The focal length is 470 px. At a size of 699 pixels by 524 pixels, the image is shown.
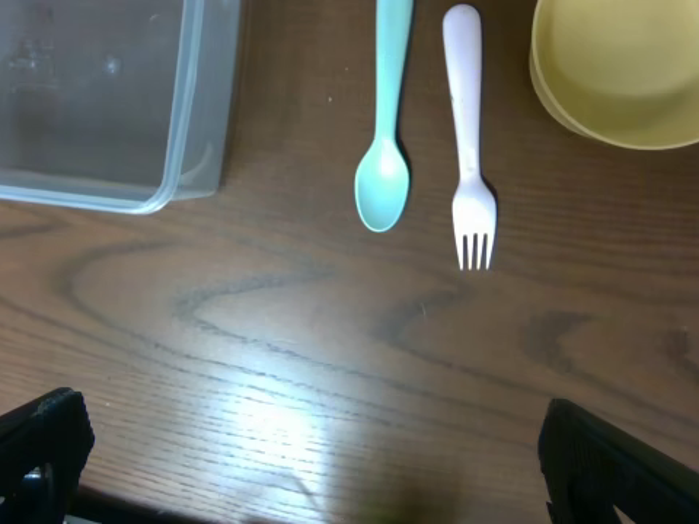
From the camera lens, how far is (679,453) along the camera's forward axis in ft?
1.019

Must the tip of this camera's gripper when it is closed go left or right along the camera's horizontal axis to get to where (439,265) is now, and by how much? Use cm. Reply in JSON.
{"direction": "right", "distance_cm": 6.5}

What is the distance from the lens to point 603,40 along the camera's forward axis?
0.936ft

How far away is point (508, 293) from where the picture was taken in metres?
0.306

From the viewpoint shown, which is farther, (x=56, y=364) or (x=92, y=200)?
(x=56, y=364)

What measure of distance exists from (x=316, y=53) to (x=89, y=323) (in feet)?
0.810

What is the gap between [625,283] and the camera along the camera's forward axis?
0.301 metres

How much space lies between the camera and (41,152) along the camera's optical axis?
316 mm

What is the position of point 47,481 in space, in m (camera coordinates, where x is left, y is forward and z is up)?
(0.053, 0.078, -0.039)

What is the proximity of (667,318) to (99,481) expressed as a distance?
40.6 cm

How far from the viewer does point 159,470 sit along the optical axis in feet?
1.106

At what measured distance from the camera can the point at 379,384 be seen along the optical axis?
319 mm

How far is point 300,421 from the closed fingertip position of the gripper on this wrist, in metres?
0.244

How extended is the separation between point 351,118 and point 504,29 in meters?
0.104

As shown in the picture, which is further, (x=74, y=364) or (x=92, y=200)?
(x=74, y=364)

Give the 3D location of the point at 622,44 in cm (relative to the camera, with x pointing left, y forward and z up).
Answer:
(-15.7, 28.5, 12.6)

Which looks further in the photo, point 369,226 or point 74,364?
point 74,364

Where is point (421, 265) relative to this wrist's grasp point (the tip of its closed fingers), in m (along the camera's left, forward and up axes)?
(-0.054, 0.214, 0.032)

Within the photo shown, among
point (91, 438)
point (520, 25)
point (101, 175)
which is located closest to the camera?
point (91, 438)

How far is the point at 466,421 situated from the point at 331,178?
182mm

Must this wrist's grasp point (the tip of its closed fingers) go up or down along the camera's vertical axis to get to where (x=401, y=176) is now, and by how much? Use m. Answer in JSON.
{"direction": "up", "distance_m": 0.087}

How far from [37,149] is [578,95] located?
0.357 meters

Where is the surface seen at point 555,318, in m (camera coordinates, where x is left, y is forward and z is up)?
(-0.127, 0.306, -0.035)

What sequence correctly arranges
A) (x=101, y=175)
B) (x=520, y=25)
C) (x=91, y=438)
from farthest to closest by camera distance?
(x=101, y=175), (x=520, y=25), (x=91, y=438)

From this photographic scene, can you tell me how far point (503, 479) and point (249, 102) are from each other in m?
0.299

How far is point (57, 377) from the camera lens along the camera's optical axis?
33.5 centimetres

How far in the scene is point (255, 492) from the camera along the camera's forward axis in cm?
33.4
